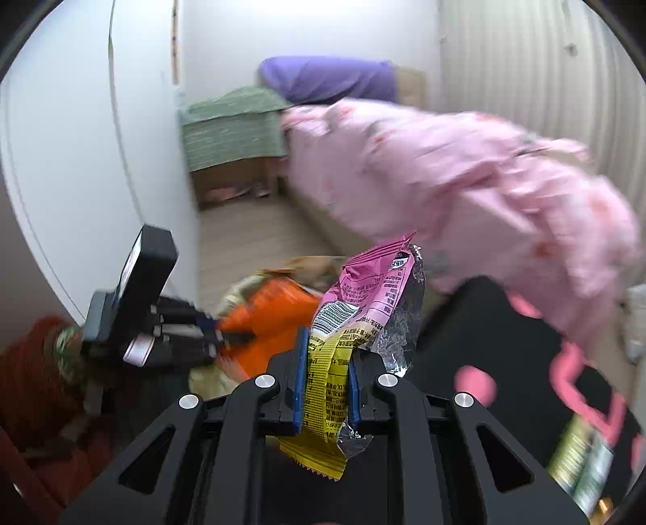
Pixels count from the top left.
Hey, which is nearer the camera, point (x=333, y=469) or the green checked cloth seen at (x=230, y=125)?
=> Point (x=333, y=469)
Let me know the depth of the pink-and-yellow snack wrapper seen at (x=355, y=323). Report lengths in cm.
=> 10.5 centimetres
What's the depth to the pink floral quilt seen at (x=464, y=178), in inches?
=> 17.2 inches
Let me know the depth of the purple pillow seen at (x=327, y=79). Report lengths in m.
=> 1.468 metres
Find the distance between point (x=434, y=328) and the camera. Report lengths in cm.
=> 27.0 centimetres
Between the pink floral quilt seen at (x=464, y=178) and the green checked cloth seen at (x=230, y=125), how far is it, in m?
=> 1.391 metres
